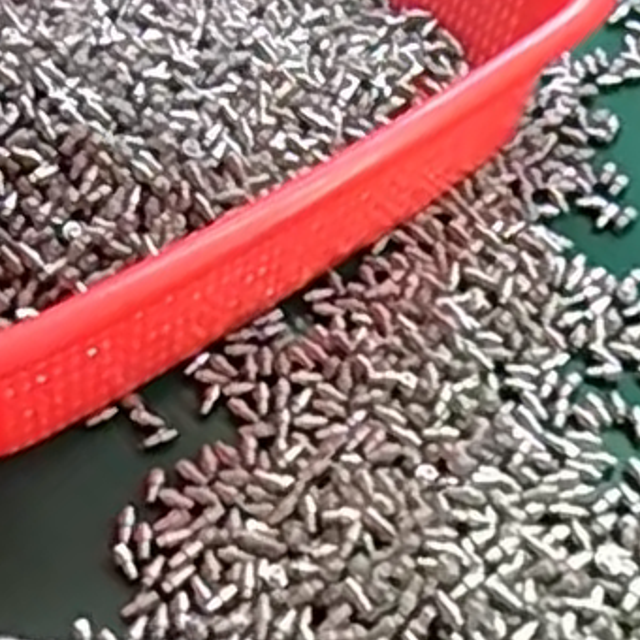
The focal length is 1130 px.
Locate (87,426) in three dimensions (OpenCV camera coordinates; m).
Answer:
(-0.068, 0.031, 0.328)

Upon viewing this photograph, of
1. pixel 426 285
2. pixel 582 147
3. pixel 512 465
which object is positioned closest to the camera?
pixel 512 465

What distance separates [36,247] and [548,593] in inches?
6.66

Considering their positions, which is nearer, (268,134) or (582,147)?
(268,134)

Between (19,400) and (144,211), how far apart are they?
79 millimetres

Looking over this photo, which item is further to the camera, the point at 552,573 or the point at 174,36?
the point at 174,36

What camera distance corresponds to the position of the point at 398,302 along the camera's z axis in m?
0.358

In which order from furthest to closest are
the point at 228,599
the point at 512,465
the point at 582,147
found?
the point at 582,147
the point at 512,465
the point at 228,599

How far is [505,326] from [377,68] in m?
0.121

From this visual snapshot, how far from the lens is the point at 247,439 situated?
32.8cm

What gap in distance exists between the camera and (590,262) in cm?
37.7

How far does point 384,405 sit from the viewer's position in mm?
334

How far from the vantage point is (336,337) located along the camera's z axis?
35.2 cm

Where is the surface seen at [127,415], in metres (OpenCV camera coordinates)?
(-0.057, 0.028, 0.332)

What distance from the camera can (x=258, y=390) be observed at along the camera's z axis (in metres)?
0.338

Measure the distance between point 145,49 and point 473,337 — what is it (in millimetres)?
143

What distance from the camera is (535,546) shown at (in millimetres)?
308

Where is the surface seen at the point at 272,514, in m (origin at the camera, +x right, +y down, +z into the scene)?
(-0.014, 0.052, 0.312)

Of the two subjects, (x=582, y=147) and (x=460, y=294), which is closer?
(x=460, y=294)

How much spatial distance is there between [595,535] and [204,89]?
0.180 metres

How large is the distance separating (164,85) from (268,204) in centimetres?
9.2

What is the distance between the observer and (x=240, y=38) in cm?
39.8

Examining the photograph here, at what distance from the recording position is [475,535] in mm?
305
